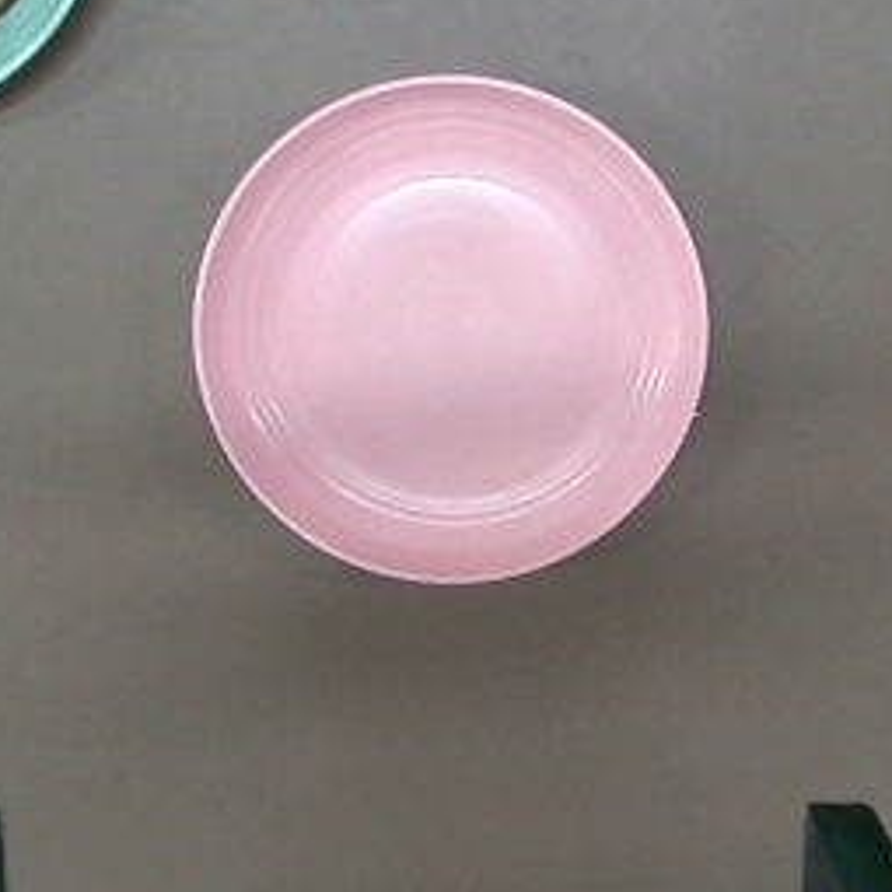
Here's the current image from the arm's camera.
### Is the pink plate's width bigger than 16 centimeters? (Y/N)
Y

